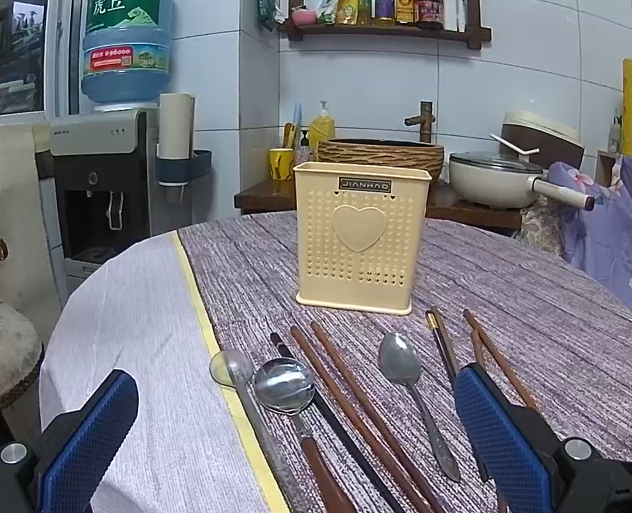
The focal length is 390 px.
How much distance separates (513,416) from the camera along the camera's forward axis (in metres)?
0.08

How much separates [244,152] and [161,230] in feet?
1.11

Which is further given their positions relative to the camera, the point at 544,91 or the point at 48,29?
the point at 544,91

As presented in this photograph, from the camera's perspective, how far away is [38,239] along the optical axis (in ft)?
2.94

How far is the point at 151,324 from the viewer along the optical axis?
38.6 centimetres

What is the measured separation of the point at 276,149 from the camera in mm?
1349

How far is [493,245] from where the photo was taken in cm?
69.3

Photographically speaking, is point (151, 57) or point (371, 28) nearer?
point (151, 57)

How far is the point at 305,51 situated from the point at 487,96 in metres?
0.70

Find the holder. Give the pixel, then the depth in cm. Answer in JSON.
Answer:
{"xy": [361, 237], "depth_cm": 40.9}

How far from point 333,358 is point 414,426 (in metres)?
0.10

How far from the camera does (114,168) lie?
869 mm

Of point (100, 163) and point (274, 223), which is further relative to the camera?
point (100, 163)

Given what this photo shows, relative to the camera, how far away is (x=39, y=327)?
2.973 ft

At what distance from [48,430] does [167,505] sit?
16.1cm

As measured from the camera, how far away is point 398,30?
1.18m

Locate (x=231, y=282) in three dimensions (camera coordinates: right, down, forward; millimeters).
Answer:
(-109, 34, 497)

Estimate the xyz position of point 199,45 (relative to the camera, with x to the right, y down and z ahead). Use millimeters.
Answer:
(-337, -625, 1002)
